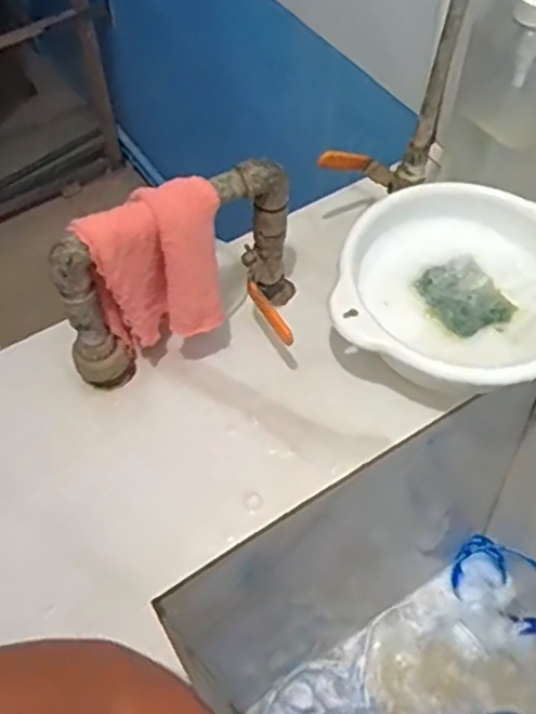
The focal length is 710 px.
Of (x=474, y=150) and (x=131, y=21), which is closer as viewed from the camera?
(x=474, y=150)

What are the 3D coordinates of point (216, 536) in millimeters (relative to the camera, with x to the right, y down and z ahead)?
(-39, 134, 548)

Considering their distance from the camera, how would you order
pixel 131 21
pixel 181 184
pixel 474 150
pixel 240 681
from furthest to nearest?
pixel 131 21, pixel 240 681, pixel 474 150, pixel 181 184

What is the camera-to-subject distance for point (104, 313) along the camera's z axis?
1.845 feet

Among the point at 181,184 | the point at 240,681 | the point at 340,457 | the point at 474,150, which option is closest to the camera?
the point at 181,184

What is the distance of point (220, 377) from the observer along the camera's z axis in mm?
625

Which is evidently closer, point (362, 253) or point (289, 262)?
point (362, 253)

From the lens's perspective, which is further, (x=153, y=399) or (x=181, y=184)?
(x=153, y=399)

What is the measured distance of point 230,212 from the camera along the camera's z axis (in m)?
0.684

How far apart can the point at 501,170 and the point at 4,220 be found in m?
1.477

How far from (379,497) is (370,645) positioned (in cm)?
17.2

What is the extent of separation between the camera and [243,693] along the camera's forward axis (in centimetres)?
83.8

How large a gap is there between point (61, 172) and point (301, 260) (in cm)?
132.0

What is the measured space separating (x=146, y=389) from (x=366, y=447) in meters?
0.195

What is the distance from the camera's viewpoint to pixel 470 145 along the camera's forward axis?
66.1 cm

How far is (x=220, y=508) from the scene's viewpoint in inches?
22.14

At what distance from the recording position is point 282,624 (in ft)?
2.829

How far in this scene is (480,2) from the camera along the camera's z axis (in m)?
0.594

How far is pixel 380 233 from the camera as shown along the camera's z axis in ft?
2.035

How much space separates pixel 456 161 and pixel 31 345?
43.7cm

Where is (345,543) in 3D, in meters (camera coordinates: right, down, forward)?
(0.096, 0.229, 0.898)

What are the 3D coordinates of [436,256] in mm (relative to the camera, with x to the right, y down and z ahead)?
(149, -89, 624)

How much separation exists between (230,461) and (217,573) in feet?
0.282
